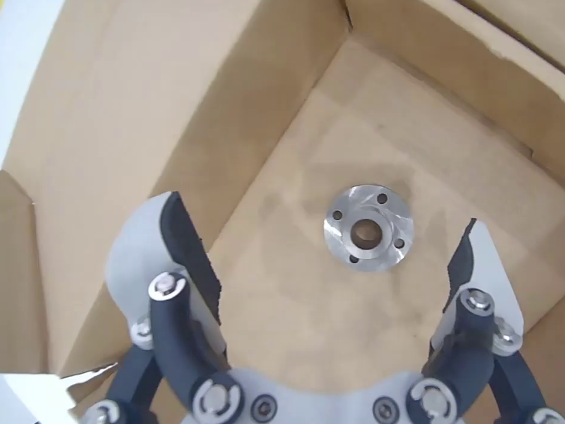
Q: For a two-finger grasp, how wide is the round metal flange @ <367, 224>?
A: 5.7 cm
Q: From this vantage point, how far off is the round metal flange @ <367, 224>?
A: That's 17.4 cm.
